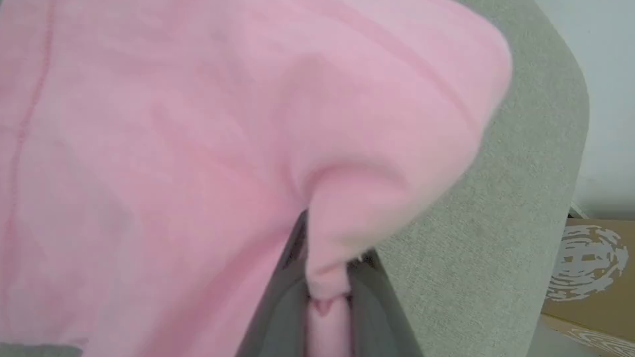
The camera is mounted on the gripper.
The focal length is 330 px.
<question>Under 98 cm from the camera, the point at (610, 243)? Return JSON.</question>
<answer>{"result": true}</answer>
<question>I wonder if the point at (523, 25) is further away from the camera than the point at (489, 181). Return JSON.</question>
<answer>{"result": true}</answer>
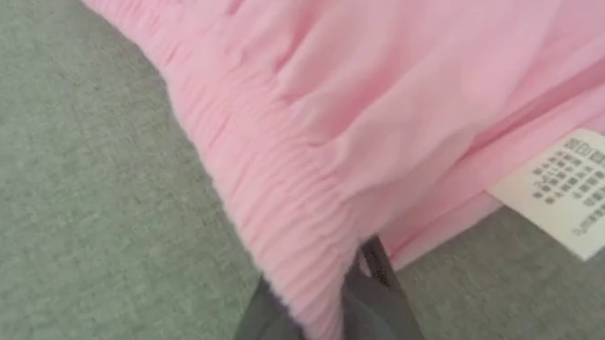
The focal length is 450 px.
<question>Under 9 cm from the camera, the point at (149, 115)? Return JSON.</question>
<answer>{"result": false}</answer>
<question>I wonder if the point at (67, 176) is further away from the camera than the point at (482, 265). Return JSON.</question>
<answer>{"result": true}</answer>
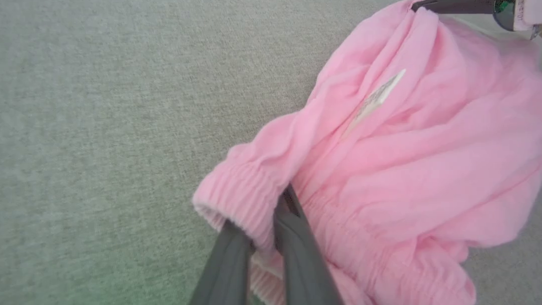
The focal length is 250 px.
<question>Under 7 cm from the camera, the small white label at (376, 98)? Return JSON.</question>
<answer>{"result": false}</answer>
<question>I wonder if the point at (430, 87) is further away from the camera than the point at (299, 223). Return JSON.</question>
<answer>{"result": true}</answer>
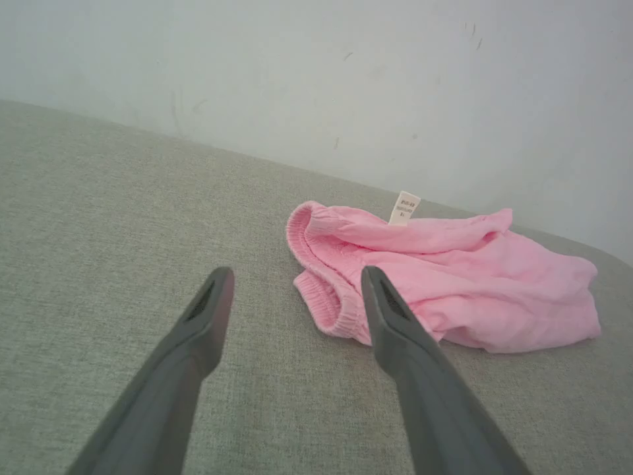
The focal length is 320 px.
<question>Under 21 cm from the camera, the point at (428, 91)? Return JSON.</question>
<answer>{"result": false}</answer>
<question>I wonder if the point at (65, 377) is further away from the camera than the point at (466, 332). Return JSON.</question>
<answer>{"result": false}</answer>
